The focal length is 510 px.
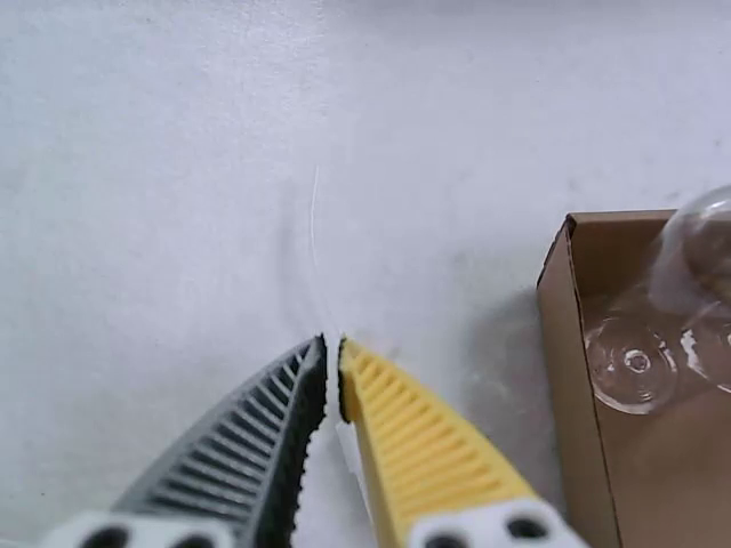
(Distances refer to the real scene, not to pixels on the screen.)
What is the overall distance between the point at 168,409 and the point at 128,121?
0.150 m

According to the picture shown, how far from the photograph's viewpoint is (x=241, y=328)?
205 mm

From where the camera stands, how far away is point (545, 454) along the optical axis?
0.181 metres

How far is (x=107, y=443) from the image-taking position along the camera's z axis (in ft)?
0.611

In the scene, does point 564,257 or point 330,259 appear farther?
point 330,259

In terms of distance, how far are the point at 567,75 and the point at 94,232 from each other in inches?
9.46

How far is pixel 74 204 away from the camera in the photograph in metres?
0.235

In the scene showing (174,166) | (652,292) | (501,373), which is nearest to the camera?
(652,292)

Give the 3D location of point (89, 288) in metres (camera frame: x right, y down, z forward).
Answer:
(-0.116, 0.005, 0.216)

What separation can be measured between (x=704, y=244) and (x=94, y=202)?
0.236 meters

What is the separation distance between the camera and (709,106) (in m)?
0.254

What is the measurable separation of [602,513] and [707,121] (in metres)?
0.201

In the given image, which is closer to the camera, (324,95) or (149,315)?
(149,315)

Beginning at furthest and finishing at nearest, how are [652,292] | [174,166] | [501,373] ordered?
[174,166]
[501,373]
[652,292]

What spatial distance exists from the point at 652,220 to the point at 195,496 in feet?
0.517

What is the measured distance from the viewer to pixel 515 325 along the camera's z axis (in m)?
0.203

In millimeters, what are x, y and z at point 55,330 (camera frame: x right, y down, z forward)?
(-125, 22, 208)

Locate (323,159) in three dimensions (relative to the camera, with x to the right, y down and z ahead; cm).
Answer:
(-2.1, -5.5, 24.4)

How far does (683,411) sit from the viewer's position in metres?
0.190

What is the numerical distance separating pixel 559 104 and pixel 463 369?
0.147m

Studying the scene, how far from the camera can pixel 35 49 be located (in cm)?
28.2

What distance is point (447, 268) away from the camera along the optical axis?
0.705ft

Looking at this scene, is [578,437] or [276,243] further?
[276,243]
